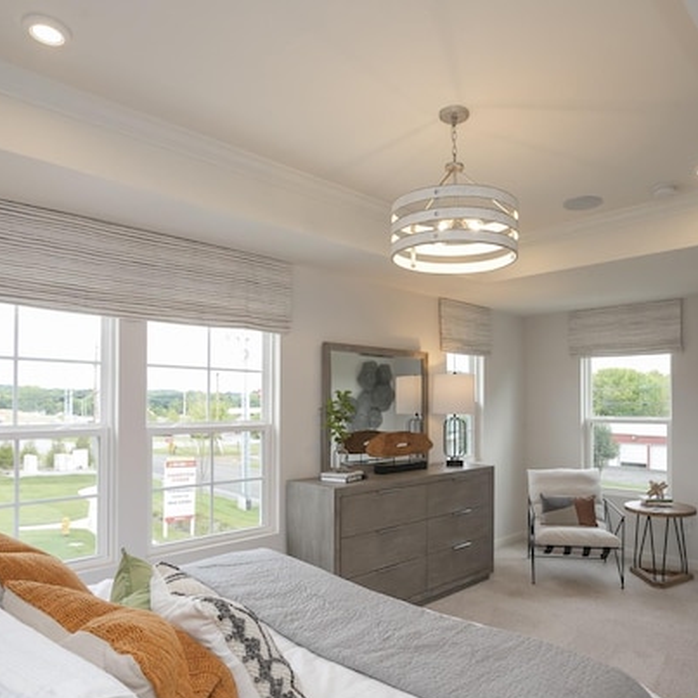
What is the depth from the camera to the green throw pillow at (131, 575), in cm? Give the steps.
Opposite edges: (137, 557), (128, 607)
Actual span parallel to the image plane ≈ 15.4 cm
Span in pixels = √((137 − 128)² + (607 − 557)²) = 51 px
Focal length ≈ 580 px
Distance from the camera = focal length × actual span / span in pixels = 580 × 15.4 / 51 = 175.1 cm
